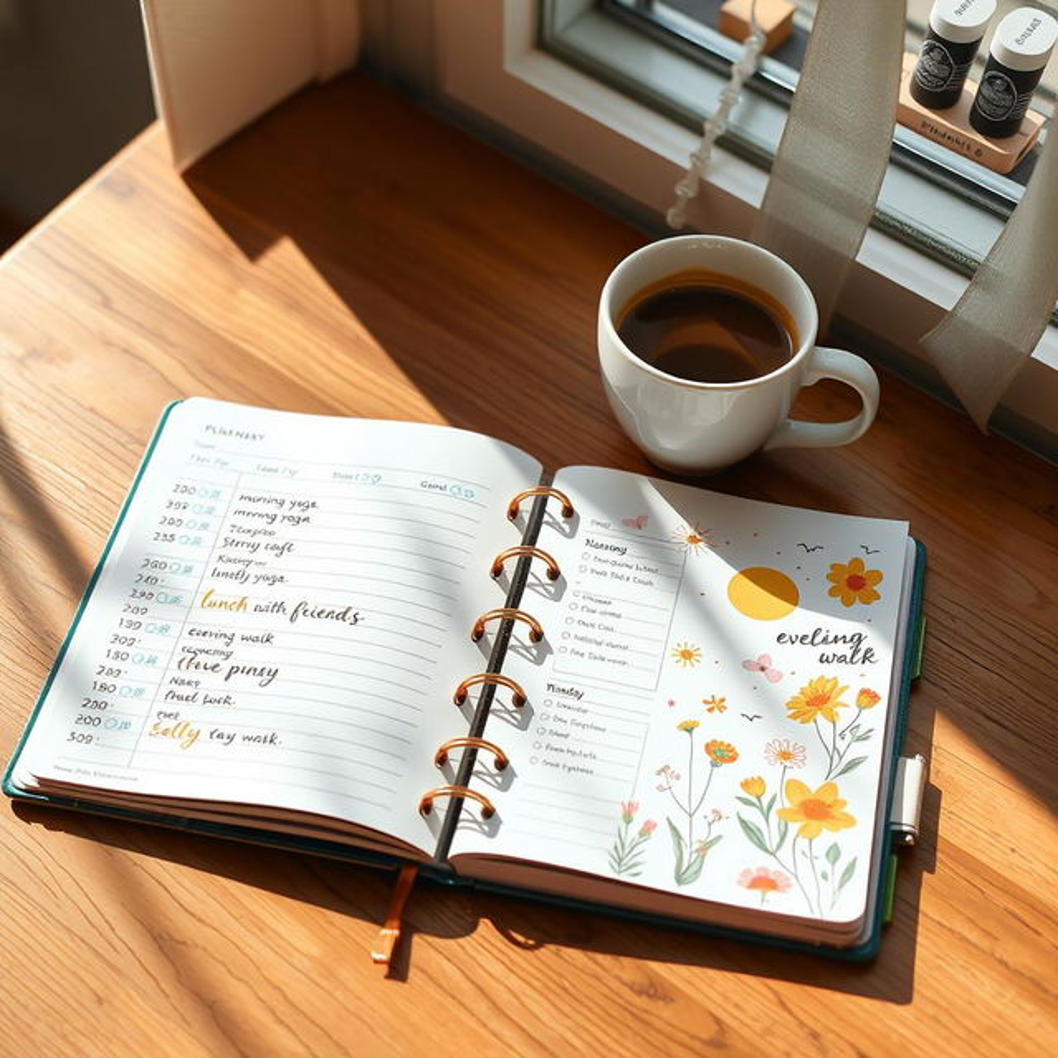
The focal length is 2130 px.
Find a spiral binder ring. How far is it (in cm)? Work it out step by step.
Pixel: (455, 792)
Edge pixels: (422, 797), (491, 802)
Size in the image = √((491 - 422)² + (802 - 797)²) = 69 px
Real size ≈ 2.5 cm
Depth = focal length × real size / size in the image = 2130 × 2.5 / 69 = 77.2 cm
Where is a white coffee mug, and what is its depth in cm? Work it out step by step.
Pixel: (721, 407)
Edge pixels: (599, 308), (863, 430)
Size in the image = √((863 - 599)² + (430 - 308)²) = 291 px
Real size ≈ 11.3 cm
Depth = focal length × real size / size in the image = 2130 × 11.3 / 291 = 82.7 cm
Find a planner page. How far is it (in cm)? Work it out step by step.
Pixel: (281, 617)
Edge pixels: (53, 791), (514, 448)
Size in the image = √((514 - 53)² + (791 - 448)²) = 575 px
Real size ≈ 22.1 cm
Depth = focal length × real size / size in the image = 2130 × 22.1 / 575 = 81.9 cm
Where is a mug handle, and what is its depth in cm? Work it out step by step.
Pixel: (832, 430)
Edge pixels: (797, 447), (863, 359)
Size in the image = √((863 - 797)² + (447 - 359)²) = 110 px
Real size ≈ 4.2 cm
Depth = focal length × real size / size in the image = 2130 × 4.2 / 110 = 81.3 cm
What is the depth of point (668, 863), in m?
0.760
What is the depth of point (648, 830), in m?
0.768
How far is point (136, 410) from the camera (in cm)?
88.8
